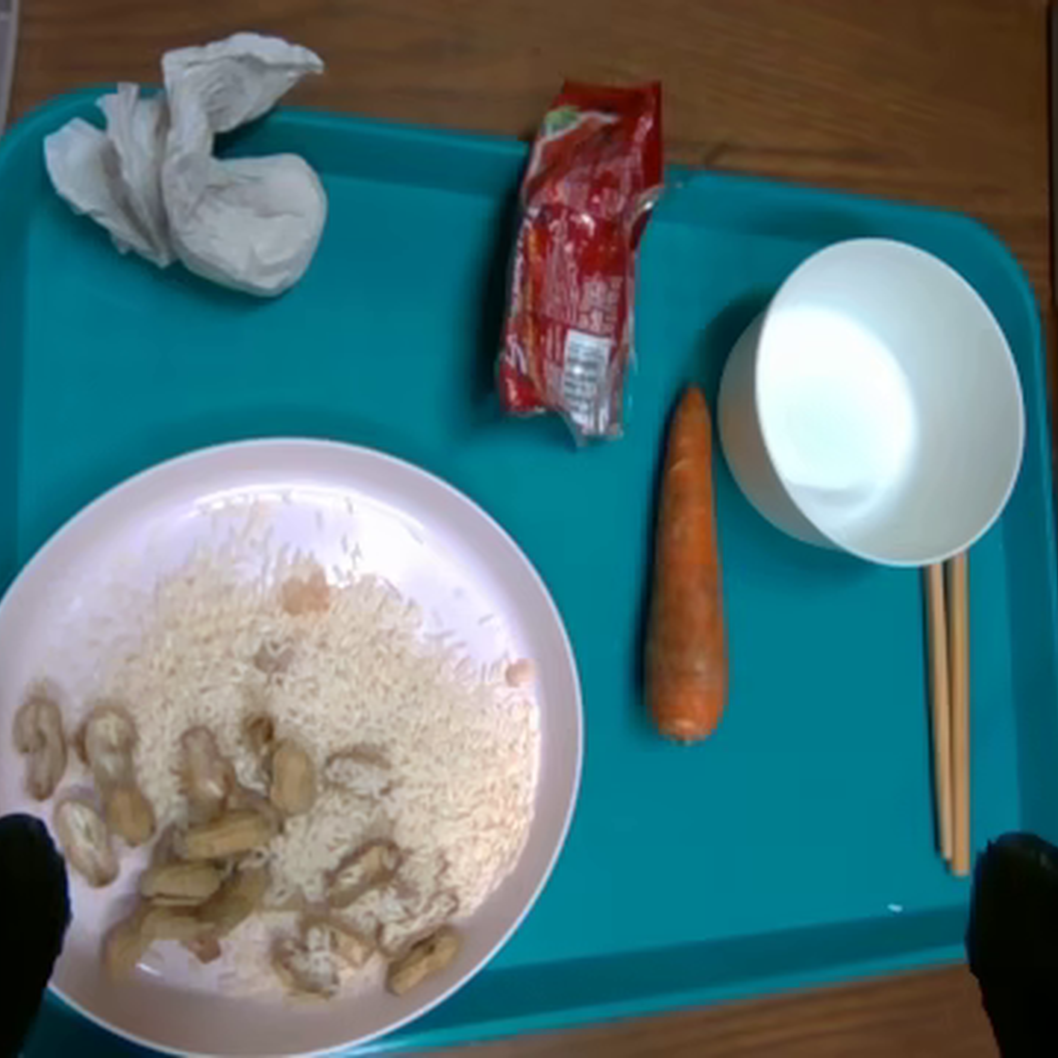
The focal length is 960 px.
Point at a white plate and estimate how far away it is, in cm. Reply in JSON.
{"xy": [345, 498], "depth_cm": 30.9}
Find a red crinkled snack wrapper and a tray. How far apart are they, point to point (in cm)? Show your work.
Red crinkled snack wrapper: at (592, 174), depth ≈ 34.1 cm
Tray: at (747, 880), depth ≈ 35.9 cm
Offset in the image plane ≈ 26.6 cm
Depth offset = 35.9 - 34.1 = 1.8 cm
Straight-line distance = √(offset in the image plane² + depth offset²) = √(26.6² + 1.8²) = 26.7 cm
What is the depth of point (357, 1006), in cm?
29.7
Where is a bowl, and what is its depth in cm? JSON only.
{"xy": [874, 412], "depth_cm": 38.1}
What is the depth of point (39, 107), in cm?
28.8
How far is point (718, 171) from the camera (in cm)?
36.9
